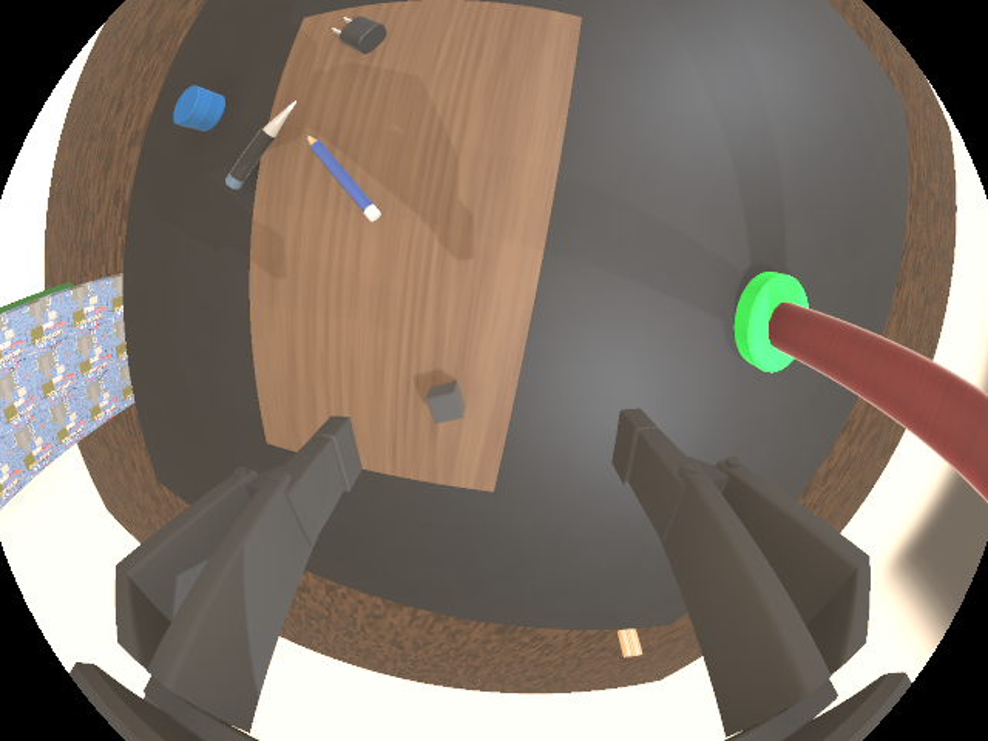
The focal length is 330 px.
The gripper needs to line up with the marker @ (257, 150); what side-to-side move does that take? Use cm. 17.9 left
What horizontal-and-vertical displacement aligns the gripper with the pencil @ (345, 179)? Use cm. 9.9 left / 13.2 up
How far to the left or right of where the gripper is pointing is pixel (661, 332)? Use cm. 13.6 right
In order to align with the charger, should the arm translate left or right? left
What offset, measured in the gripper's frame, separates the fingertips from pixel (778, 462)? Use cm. 36.2 right / 13.6 down / 12.6 forward
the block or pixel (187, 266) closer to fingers block
